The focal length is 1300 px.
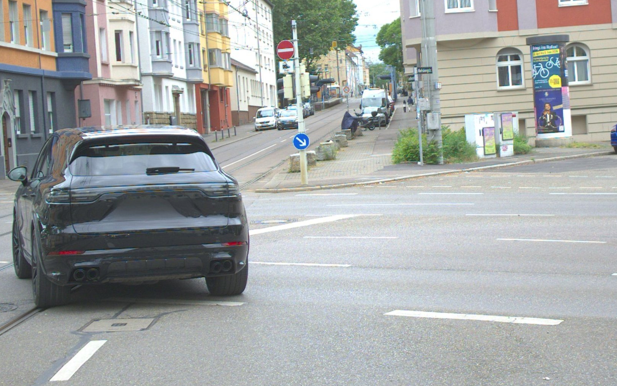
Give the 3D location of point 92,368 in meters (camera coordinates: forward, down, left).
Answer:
(8.90, 1.18, 1.47)

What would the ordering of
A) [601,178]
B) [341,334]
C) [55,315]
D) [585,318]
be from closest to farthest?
[341,334] < [585,318] < [55,315] < [601,178]

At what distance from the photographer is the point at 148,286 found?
1135 centimetres

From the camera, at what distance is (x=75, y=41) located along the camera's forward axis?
59.2 metres

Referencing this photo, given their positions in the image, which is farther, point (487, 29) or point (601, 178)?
point (487, 29)

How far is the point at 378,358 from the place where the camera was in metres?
9.23

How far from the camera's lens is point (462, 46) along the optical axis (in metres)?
53.7

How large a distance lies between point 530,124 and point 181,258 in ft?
126

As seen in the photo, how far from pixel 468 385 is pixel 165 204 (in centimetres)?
370

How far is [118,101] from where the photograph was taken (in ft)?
229

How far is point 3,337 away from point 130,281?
116cm

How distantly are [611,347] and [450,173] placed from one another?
82.1 feet

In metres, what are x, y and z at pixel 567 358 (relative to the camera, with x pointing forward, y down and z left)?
(9.12, 1.15, -1.81)

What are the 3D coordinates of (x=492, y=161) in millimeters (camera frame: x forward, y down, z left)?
(38547, -926, -5443)

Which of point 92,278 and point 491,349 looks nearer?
point 491,349

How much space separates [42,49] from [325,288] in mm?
43438

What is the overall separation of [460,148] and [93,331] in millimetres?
31923

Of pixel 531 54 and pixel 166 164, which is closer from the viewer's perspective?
pixel 166 164

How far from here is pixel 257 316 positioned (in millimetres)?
11091

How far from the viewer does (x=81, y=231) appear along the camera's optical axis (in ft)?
36.2

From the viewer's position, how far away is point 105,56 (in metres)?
66.3

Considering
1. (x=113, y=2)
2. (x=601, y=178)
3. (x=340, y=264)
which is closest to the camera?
(x=340, y=264)

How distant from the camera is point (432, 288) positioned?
41.8 feet
